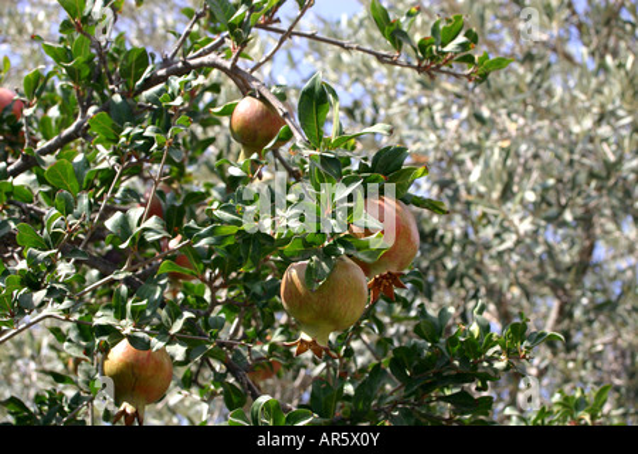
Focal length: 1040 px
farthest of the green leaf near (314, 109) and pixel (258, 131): pixel (258, 131)
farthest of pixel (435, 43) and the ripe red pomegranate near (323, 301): pixel (435, 43)
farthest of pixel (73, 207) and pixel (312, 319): pixel (73, 207)
